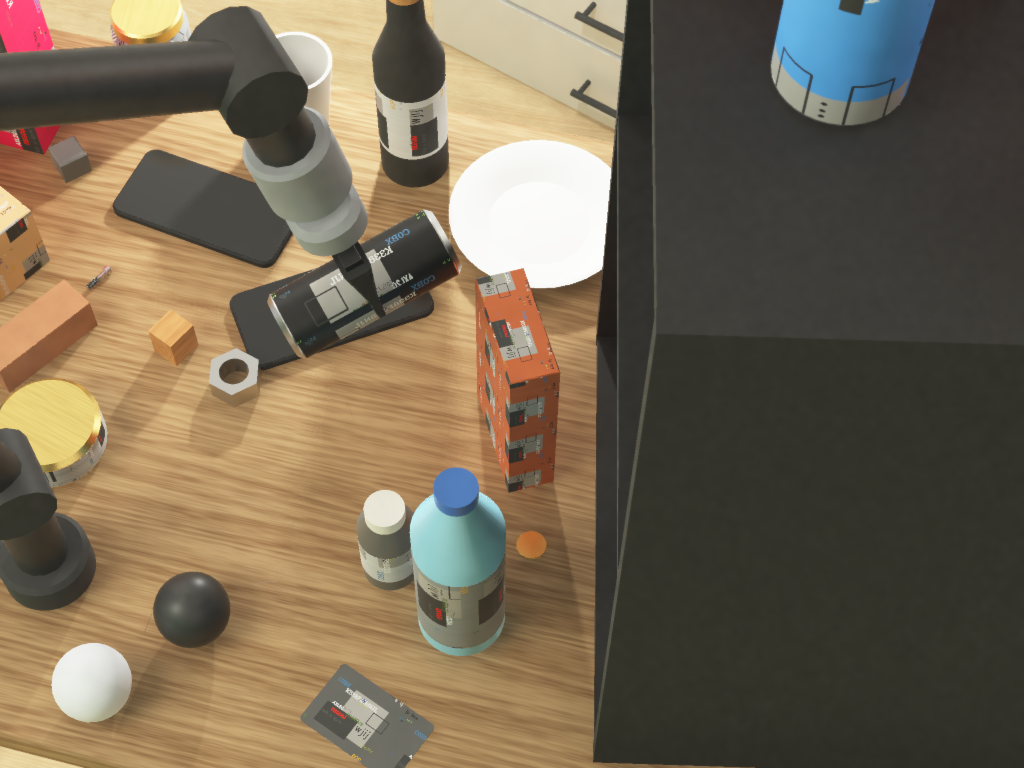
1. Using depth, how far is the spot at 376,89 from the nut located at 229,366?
0.9 feet
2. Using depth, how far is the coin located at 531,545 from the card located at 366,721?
0.6 feet
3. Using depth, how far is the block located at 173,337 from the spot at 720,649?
1.9 feet
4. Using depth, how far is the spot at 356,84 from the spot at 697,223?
6.2 feet
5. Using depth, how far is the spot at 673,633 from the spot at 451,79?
5.6 feet
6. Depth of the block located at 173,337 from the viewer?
4.6 feet
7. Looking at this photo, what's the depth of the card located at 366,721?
4.2 feet
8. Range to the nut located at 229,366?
4.7 feet
